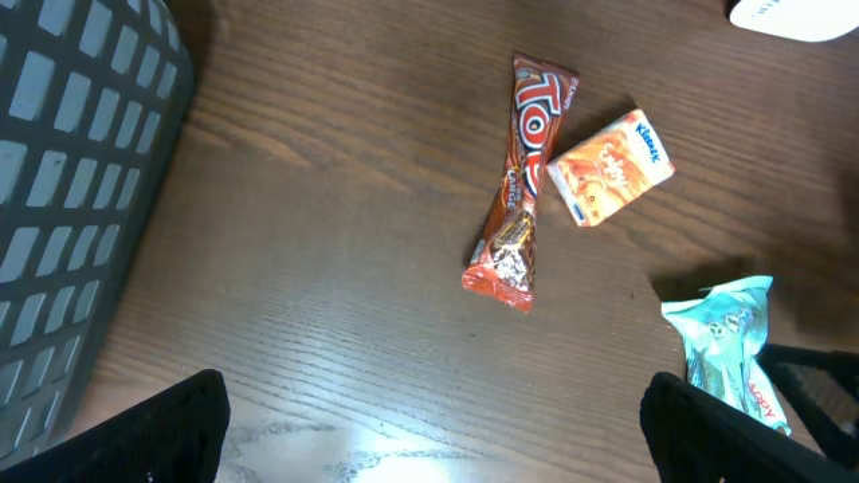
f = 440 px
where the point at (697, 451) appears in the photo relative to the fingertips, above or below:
Below.
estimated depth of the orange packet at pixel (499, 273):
11.8 inches.
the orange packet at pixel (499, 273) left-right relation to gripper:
Right.
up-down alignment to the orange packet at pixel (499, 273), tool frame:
Down: 3.1 inches.
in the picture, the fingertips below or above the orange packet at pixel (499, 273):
Below.
